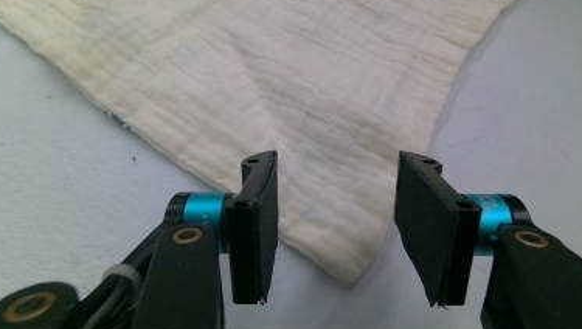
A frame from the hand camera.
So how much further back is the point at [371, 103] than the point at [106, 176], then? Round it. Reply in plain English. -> Along the optical axis, the point at [371, 103] lies beyond the point at [106, 176] by 2 cm.
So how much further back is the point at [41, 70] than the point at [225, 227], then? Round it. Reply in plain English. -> Along the optical axis, the point at [41, 70] lies beyond the point at [225, 227] by 10 cm.
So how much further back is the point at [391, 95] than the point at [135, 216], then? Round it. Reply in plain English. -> Along the optical axis, the point at [391, 95] lies beyond the point at [135, 216] by 4 cm.
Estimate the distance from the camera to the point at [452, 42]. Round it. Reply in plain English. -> The distance from the camera to the point at [452, 42] comes out to 19 cm.
